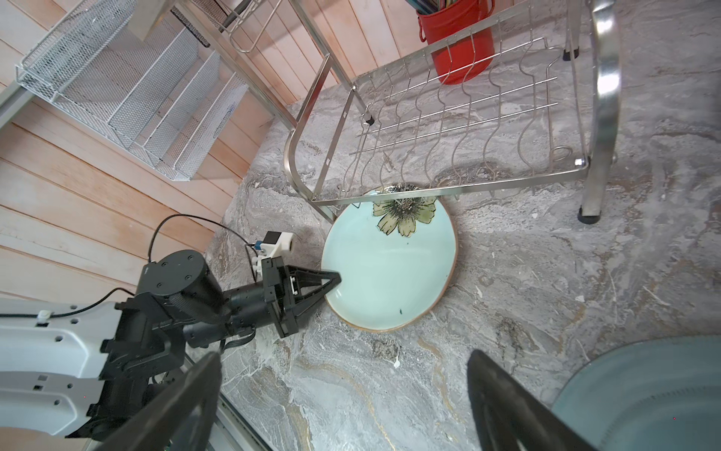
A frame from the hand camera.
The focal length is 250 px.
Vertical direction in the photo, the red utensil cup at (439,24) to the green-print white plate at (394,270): down.
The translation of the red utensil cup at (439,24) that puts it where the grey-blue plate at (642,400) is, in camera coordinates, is 6.5cm to the right, 38.1cm down and 19.2cm back.
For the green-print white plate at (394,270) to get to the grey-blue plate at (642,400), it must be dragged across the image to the right.
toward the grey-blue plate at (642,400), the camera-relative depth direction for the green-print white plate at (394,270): closer
